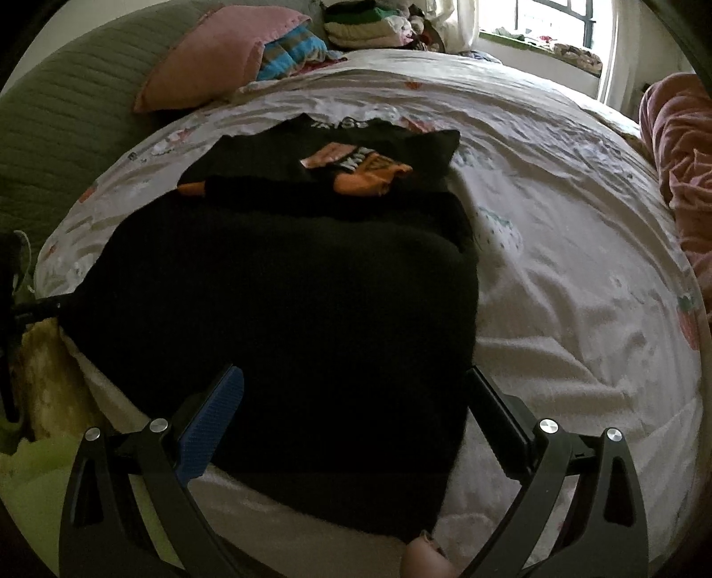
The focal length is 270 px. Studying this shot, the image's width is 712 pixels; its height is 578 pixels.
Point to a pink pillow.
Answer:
[208, 58]

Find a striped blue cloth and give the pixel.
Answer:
(289, 48)

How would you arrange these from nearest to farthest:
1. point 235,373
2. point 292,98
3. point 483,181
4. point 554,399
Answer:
point 235,373, point 554,399, point 483,181, point 292,98

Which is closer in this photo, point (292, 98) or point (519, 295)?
point (519, 295)

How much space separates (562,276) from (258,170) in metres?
0.32

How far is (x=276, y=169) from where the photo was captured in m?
0.28

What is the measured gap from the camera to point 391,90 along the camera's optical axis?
1.602 feet

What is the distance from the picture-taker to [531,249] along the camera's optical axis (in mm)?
198

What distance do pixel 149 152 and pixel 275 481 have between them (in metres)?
0.78

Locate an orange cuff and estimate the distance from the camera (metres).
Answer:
[192, 189], 0.288 metres

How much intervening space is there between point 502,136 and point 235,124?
1.722 ft

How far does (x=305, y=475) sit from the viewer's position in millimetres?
118

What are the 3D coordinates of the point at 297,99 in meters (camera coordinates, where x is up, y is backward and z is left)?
(0.448, -0.510, 0.131)

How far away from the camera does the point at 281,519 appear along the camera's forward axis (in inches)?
4.19

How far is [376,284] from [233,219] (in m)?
0.16

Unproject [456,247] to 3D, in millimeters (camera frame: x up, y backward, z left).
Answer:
(35, -200, -80)

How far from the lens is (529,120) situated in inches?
15.22

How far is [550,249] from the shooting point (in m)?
0.20

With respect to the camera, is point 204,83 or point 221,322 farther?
point 204,83

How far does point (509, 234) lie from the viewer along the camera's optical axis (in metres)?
0.20
